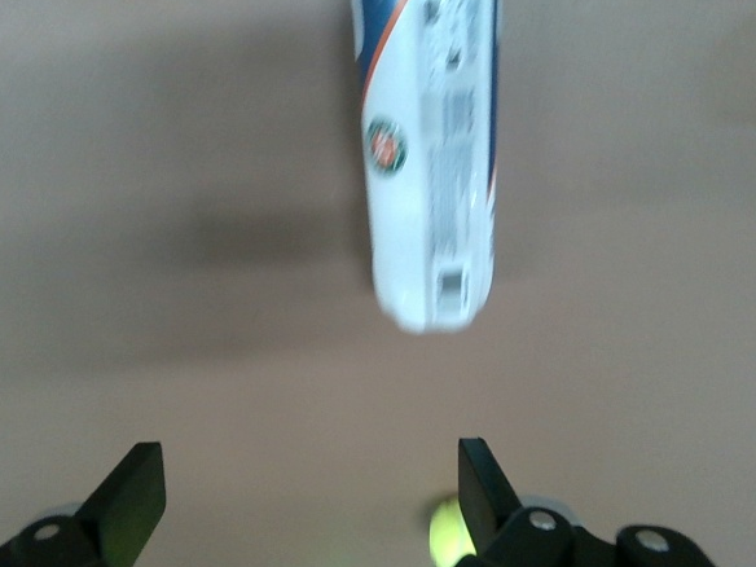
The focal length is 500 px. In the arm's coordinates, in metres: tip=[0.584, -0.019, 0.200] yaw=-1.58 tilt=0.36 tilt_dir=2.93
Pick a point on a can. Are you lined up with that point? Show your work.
Can: at (426, 7)
Where the gripper would land: (347, 217)
Error right in the image ~ 0.040 m
Error up in the image ~ 0.130 m
Image right, in the arm's axes = (cos(yaw), sin(yaw)) = (cos(-1.58), sin(-1.58)) = (-0.009, -1.000)
Image up, in the arm's axes = (-sin(yaw), cos(yaw)) = (1.000, -0.009)
Move = error right * image right + error up * image up = 0.040 * (-0.009, -1.000) + 0.130 * (1.000, -0.009) = (0.130, -0.041) m
New position = tip + move = (0.584, -0.019) + (0.130, -0.041) = (0.714, -0.060) m
Length of the move = sqrt(0.130**2 + (-0.041)**2) = 0.136 m
Lined up (within 0.02 m)? 0.136 >= 0.02, so no
